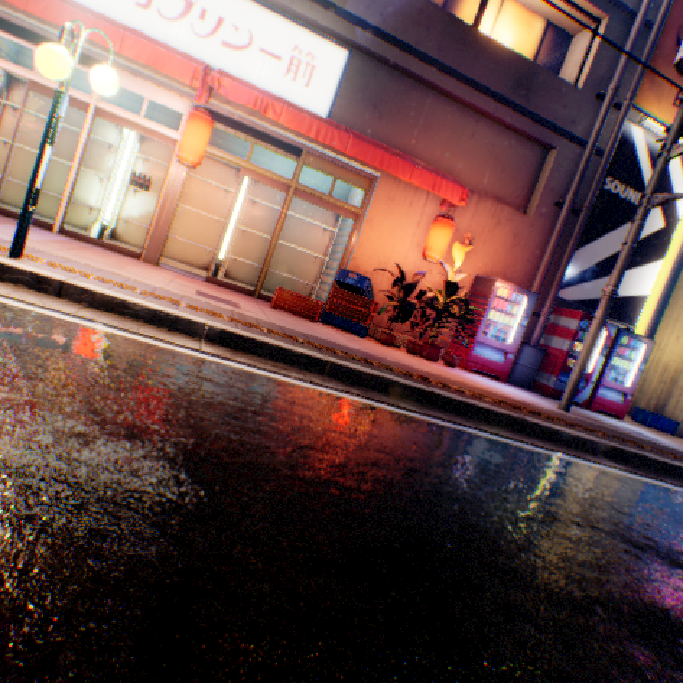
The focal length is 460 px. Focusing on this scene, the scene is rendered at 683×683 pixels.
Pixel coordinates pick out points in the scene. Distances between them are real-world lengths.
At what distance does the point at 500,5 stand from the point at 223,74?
698 cm

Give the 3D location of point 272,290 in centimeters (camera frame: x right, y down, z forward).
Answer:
(-171, -125, 1126)

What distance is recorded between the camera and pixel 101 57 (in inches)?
308

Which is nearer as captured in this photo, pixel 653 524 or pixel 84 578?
pixel 84 578

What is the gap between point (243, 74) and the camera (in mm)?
8592

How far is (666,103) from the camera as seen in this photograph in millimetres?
10762

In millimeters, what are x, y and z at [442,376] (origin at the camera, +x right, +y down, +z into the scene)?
(1624, 548, 7543)

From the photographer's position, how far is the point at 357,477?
277 centimetres

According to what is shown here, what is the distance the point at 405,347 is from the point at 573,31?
862 centimetres

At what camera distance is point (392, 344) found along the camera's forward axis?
9208 mm

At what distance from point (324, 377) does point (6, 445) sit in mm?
3506

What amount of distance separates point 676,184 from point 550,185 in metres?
3.42

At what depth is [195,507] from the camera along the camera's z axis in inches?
73.7

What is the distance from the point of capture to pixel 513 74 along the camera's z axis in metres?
9.81

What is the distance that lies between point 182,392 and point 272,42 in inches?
323

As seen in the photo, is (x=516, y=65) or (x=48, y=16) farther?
(x=516, y=65)

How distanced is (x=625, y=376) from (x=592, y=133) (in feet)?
18.9

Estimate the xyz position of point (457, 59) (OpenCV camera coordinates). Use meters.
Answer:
(2.39, -5.85, 9.42)

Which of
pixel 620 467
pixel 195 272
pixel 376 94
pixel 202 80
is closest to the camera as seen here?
pixel 620 467

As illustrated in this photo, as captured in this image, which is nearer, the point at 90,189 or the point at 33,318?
the point at 33,318

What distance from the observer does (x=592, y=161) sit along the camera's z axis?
1077cm

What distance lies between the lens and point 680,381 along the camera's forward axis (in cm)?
1345

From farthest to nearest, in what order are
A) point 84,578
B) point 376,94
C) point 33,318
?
point 376,94 → point 33,318 → point 84,578
